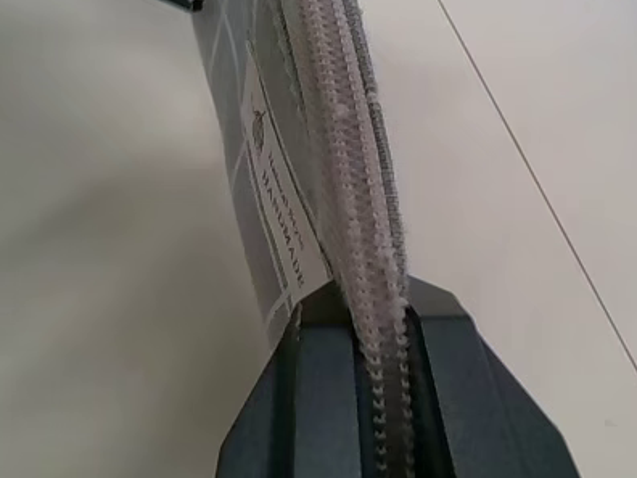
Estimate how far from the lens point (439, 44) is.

About 41.4 cm

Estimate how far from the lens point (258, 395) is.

About 6.6 cm

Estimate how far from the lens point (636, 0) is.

About 71.3 cm

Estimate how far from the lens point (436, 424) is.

About 6.2 cm

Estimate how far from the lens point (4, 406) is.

About 16.2 cm

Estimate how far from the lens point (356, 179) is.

About 7.6 cm

